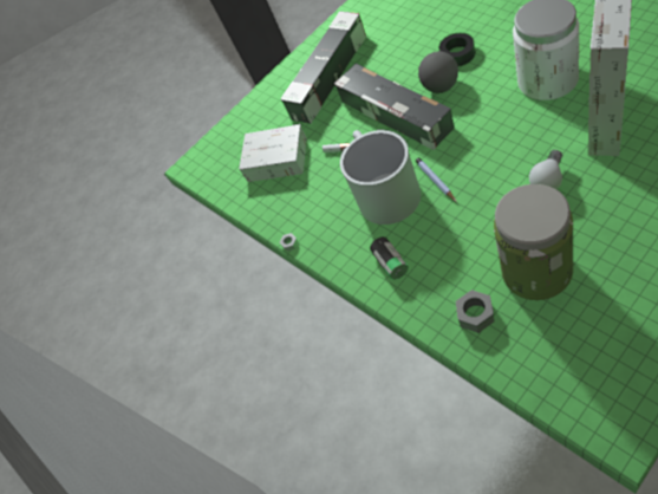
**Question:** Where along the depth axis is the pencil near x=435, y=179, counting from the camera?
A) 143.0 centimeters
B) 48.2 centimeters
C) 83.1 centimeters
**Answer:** C

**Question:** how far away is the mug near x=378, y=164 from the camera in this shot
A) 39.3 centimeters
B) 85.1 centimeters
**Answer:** B

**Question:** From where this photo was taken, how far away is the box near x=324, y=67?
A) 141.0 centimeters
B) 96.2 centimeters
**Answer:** B

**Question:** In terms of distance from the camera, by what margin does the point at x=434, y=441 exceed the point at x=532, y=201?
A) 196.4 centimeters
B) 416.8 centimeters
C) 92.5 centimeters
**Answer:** C

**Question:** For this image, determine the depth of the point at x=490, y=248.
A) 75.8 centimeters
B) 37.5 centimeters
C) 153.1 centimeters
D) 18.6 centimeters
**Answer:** A

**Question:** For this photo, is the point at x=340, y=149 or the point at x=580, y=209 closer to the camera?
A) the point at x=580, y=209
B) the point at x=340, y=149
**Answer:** A

